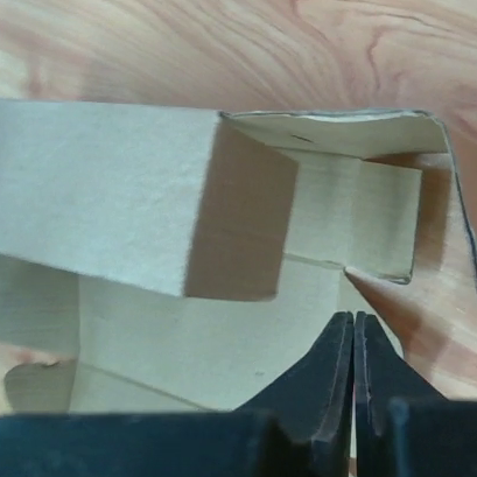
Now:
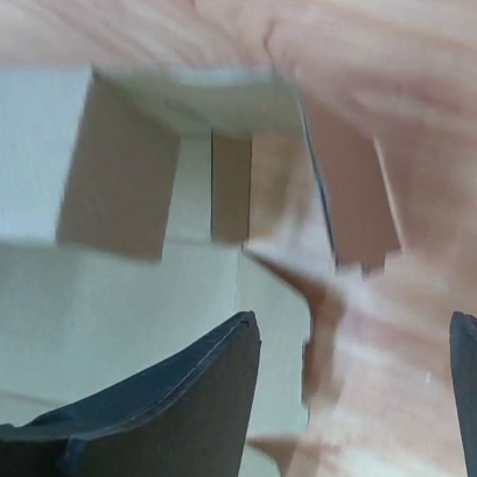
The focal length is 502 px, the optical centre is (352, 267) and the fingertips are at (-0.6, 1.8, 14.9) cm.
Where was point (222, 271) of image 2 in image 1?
[322, 291]
